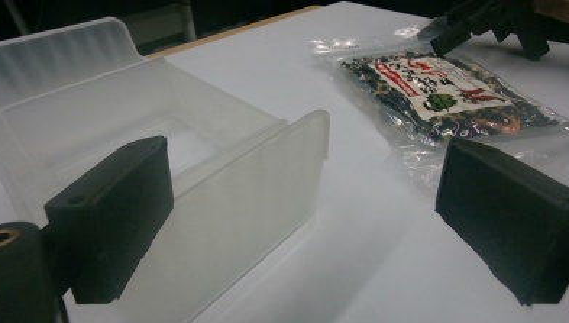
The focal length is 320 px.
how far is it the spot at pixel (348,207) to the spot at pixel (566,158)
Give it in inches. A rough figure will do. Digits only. 8
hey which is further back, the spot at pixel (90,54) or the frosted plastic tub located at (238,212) spot at pixel (90,54)
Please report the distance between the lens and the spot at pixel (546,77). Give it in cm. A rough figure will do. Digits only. 37
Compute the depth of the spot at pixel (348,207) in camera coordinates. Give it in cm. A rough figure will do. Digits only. 22
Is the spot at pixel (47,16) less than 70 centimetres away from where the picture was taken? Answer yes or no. no
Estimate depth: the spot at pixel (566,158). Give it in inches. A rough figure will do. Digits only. 10
